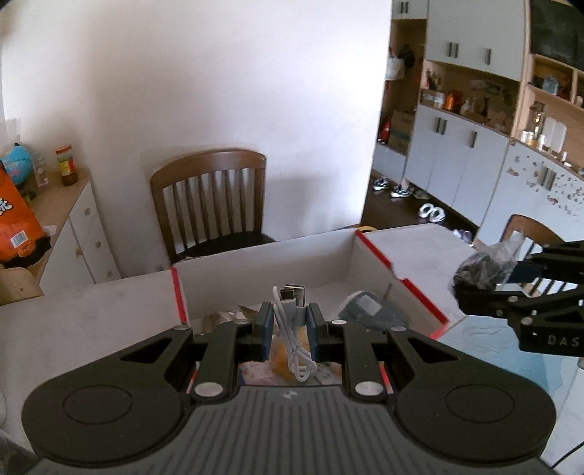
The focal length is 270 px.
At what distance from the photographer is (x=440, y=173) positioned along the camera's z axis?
214.3 cm

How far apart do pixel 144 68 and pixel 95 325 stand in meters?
0.817

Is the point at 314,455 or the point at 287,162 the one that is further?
the point at 287,162

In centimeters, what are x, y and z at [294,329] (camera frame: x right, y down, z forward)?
(0.3, 4.7, 14.6)

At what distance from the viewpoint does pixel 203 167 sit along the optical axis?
0.926 m

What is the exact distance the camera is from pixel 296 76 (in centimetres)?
92.6

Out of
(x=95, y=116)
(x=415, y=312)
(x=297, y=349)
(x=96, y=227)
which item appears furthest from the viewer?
(x=96, y=227)

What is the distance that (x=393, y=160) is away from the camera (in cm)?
264.6

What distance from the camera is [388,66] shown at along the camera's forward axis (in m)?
2.315

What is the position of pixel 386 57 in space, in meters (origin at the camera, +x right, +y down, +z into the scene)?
(0.454, -0.872, 1.002)

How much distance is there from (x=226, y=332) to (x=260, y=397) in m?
0.038

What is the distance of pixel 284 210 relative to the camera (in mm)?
1269

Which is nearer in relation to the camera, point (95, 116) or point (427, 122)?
point (95, 116)

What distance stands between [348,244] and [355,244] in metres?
0.011

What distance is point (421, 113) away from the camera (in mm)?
2128

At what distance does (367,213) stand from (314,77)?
152.9 cm

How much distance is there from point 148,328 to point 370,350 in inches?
14.81

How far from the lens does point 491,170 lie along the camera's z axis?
164.9cm

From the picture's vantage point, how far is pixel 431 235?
2.047ft

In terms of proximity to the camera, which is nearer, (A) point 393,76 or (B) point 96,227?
(B) point 96,227

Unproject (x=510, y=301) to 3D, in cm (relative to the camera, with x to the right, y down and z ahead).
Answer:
(13.9, 3.6, 12.8)

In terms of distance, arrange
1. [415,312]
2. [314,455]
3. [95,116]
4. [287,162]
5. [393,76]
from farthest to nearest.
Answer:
1. [393,76]
2. [287,162]
3. [95,116]
4. [415,312]
5. [314,455]

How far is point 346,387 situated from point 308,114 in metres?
1.138
